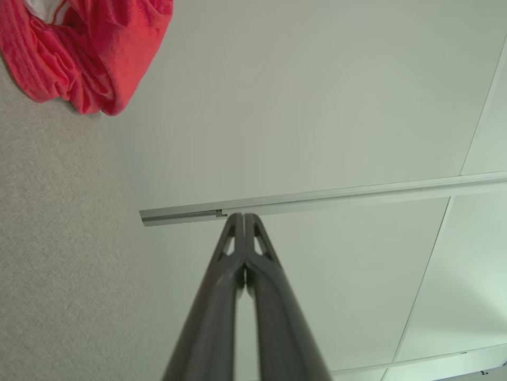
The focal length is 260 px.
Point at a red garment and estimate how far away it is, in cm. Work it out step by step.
Pixel: (78, 61)
Endpoints: (3, 57), (153, 57)
Span in pixels = 153 - 3 = 150 px
Actual span: about 12.3 cm
Depth = focal length * actual span / span in pixels = 260 * 12.3 / 150 = 21.3 cm
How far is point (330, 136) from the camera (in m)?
0.722
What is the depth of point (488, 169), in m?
0.818
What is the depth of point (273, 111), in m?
0.675
